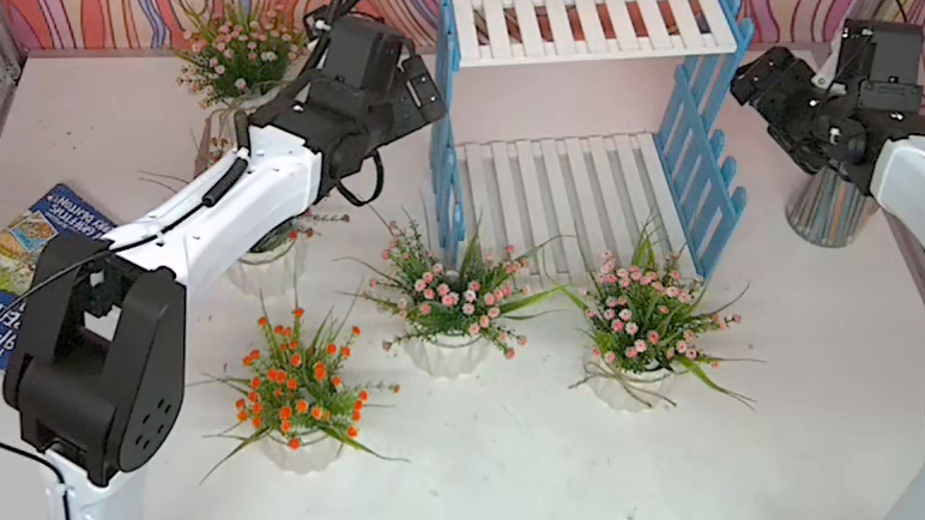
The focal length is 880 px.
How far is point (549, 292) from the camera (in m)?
0.84
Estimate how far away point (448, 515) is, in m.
0.84
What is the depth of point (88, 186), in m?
1.07
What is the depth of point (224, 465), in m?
0.73
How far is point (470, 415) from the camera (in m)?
0.90
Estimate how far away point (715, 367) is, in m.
0.80
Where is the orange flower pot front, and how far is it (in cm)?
(290, 403), 75.0 cm
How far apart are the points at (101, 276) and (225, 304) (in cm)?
45.9
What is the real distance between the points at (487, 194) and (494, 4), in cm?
26.5
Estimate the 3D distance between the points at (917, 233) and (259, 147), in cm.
47.6
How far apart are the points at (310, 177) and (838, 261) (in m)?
0.70
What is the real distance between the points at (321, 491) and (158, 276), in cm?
43.7
